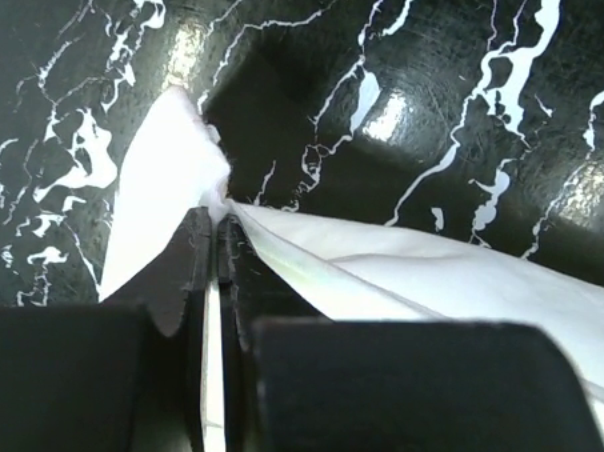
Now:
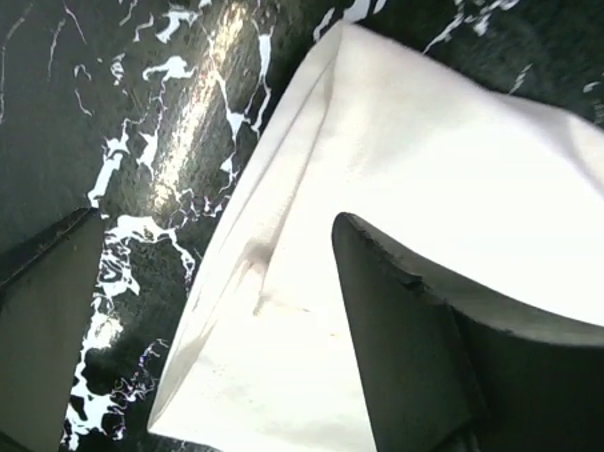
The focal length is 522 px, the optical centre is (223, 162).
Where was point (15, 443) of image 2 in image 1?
on the gripper
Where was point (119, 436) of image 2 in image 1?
out of view
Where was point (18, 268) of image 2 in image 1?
on the gripper
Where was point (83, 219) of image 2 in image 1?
on the gripper
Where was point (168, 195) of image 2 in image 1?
hidden
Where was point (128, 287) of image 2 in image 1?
hidden
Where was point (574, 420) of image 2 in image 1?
on the gripper
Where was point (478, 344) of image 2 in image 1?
on the gripper
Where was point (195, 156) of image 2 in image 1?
hidden
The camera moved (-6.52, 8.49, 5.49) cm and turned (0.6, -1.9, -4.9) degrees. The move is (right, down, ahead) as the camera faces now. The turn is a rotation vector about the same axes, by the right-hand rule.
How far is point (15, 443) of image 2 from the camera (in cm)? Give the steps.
In image 1: it moves with the camera, so can't triangulate
Depth ≈ 8.8 cm
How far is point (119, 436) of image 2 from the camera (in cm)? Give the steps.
In image 1: out of view, so can't triangulate
Depth ≈ 28.6 cm
